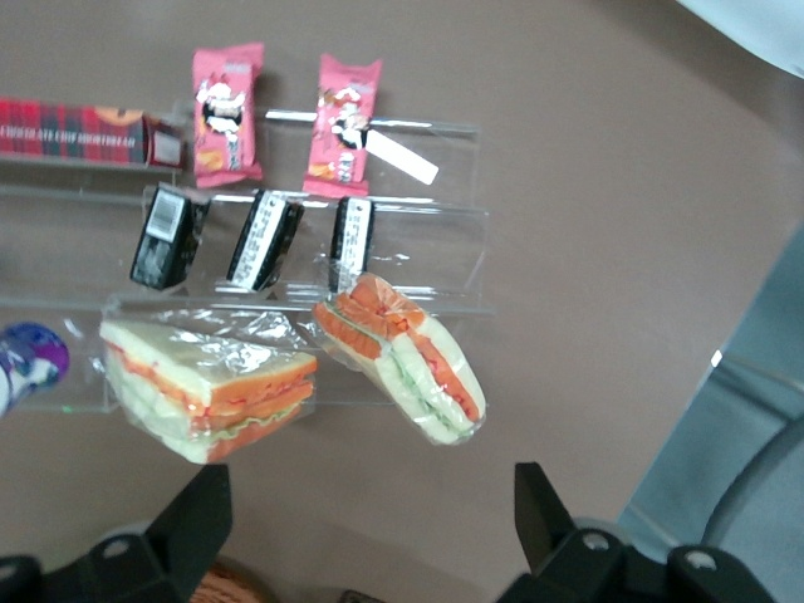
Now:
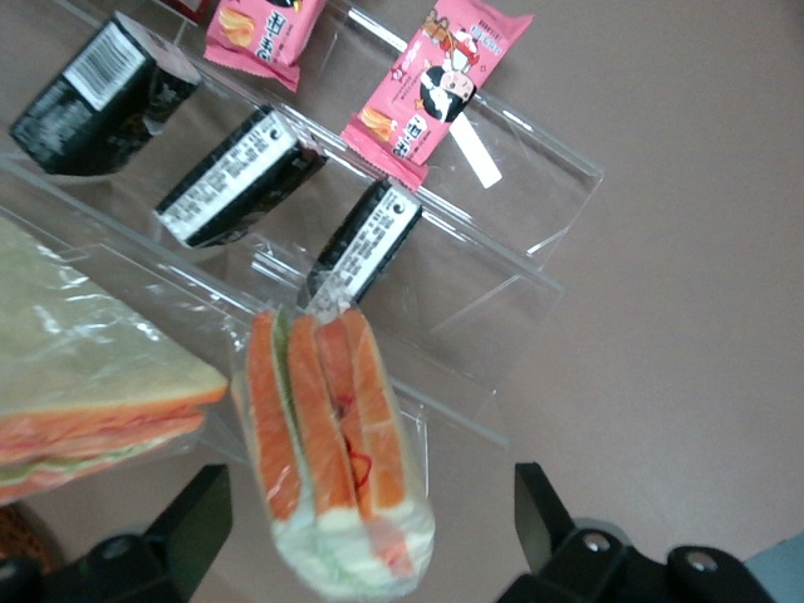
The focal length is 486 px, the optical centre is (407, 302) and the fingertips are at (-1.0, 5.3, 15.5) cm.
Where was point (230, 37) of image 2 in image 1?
[209, 166]
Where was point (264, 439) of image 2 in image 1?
[351, 343]
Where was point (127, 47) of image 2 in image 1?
[172, 197]
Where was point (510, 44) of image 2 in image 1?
[376, 82]
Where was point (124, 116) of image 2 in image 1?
[185, 237]
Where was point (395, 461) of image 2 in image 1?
[417, 311]
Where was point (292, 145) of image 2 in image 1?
[284, 204]
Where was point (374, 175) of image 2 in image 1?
[336, 201]
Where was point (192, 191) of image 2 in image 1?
[242, 258]
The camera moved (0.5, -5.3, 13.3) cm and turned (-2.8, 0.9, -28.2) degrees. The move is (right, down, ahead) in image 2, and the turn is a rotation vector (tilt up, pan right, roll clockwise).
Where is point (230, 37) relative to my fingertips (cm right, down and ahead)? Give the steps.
Match in image 1: (209, 166)
Lens distortion: small
Without the rotation = (209, 166) rotated by (2.8, -0.9, 28.2) degrees = (292, 58)
Parallax in x = 292 - 230 = 62 px
Pixels from centre = 292 - 407 = -115 px
Depth = (focal length * move right - pixels from centre * move ahead) / parallax = (486 * 0.5 - (-115) * 13.3) / 62 = (243 - (-1529.5)) / 62 = 1772.5 / 62 = 28.6 cm
Right of the camera ~ -10.5 cm
Down from the camera ~ -15.9 cm
From the fingertips = (right, down, depth) - fingertips = (-10.5, -15.9, 28.6) - (-1.0, 5.3, 15.5) = (-9.5, -21.2, 13.1) cm
Between the fingers? no
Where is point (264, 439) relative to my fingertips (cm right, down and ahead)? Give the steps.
Match in image 1: (351, 343)
Lens distortion: small
Without the rotation = (351, 343) rotated by (2.8, -0.9, 28.2) degrees = (337, 287)
Parallax in y = 287 - 439 = -152 px
Pixels from centre = 287 - 302 = -15 px
Depth = (focal length * move down - pixels from centre * move ahead) / parallax = (486 * (-5.3) - (-15) * 13.3) / (-152) = (-2575.8 - (-199.5)) / (-152) = -2376.3 / (-152) = 15.6 cm
Right of the camera = (x - centre x) * depth / focal length = (264 - 407) * 15.6 / 486 = -4.6 cm
Down from the camera = (y - centre y) * depth / focal length = (439 - 302) * 15.6 / 486 = 4.4 cm
From the fingertips = (right, down, depth) - fingertips = (-4.6, 4.4, 15.6) - (-1.0, 5.3, 15.5) = (-3.6, -0.9, 0.1) cm
Between the fingers? maybe
